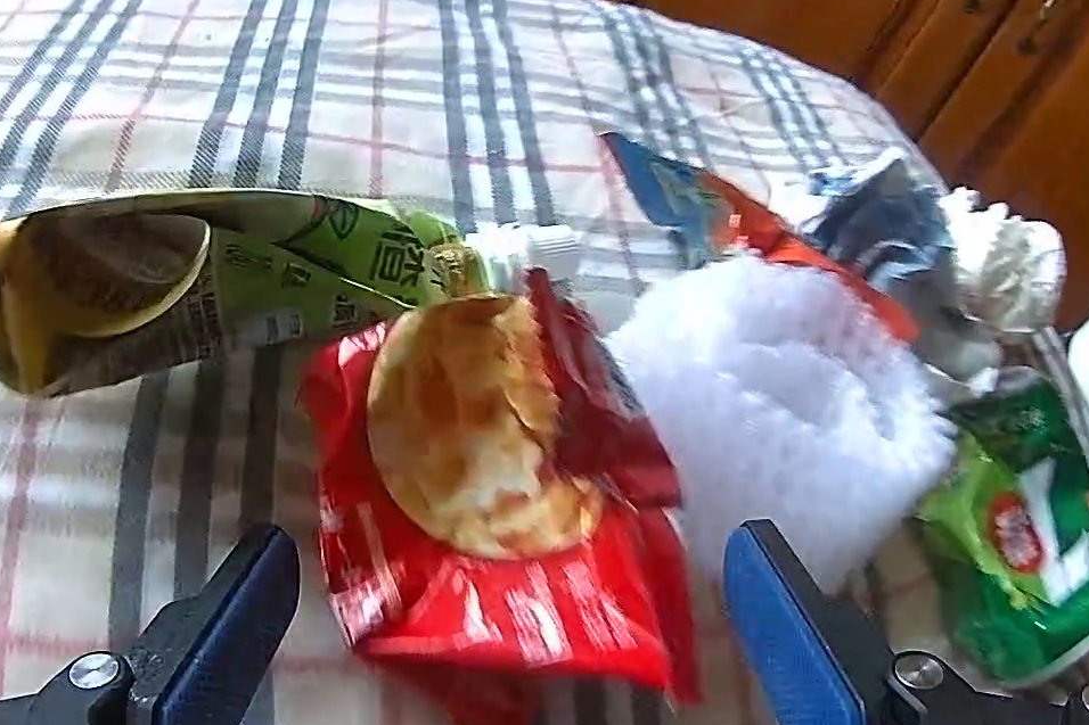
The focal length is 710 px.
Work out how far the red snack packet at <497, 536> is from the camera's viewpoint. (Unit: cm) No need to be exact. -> about 12 cm
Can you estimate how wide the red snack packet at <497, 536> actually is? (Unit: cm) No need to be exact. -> about 6 cm
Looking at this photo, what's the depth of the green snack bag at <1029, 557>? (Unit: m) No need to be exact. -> about 0.15 m
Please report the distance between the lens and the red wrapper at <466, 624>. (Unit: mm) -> about 108 mm
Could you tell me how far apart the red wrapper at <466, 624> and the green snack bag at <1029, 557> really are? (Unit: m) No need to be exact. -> about 0.16 m
